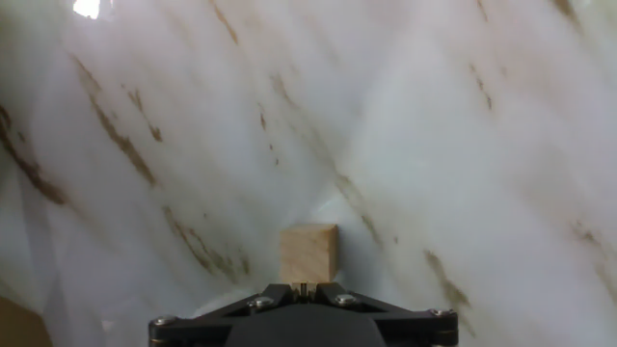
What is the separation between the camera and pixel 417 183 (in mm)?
247

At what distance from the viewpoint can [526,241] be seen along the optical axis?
0.776 feet

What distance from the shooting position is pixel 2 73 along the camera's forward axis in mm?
303

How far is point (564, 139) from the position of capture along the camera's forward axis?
231 mm

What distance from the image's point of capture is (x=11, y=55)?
0.986ft

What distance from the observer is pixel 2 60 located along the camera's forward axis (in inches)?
11.89

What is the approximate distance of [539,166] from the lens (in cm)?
23.4
